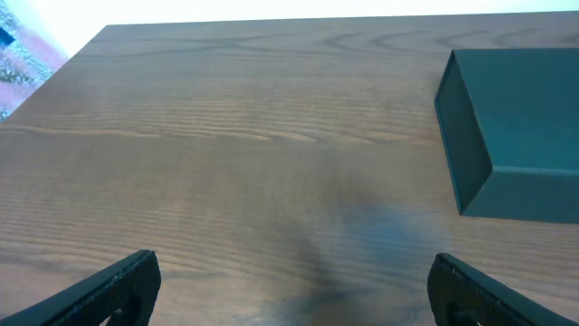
Prompt: With respect to the gripper, is the box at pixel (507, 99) located on the left or on the right?
Response: right

Prompt: how far forward along the tool axis is the box relative to the finger tips
I need it in meters.
Response: 0.217m

